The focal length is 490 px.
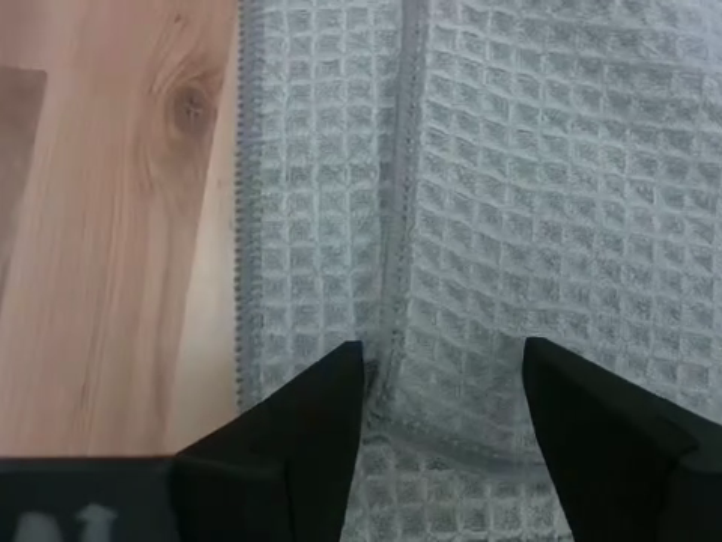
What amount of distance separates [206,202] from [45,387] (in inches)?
2.25

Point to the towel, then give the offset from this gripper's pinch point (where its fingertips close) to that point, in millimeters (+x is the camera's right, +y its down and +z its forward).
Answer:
[588,210], offset (37, -35, 5)

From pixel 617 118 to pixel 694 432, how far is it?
3.25 inches

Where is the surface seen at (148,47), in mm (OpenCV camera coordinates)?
(-53, -56, 125)

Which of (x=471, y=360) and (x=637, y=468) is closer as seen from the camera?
(x=637, y=468)

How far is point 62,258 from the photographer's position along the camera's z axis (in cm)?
12.1

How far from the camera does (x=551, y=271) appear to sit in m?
0.112

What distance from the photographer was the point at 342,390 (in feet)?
0.269

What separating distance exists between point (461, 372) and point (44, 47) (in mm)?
130

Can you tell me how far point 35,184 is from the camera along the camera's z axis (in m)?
0.123

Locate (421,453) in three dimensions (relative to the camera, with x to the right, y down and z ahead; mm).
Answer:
(14, 42, 111)

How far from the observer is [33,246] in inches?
4.80

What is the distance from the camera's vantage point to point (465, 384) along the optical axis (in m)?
0.110

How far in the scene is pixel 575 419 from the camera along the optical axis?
7.8 cm

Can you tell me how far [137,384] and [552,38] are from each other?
5.14 inches

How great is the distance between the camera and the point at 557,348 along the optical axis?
0.318 ft
